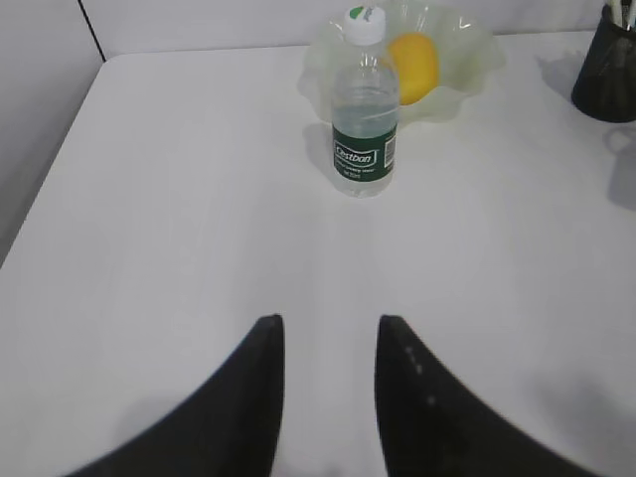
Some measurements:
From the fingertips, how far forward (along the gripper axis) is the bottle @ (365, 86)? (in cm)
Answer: Approximately 30.4cm
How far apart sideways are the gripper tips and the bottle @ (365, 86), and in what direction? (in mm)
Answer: Right by 34mm
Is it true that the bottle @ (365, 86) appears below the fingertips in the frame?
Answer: No
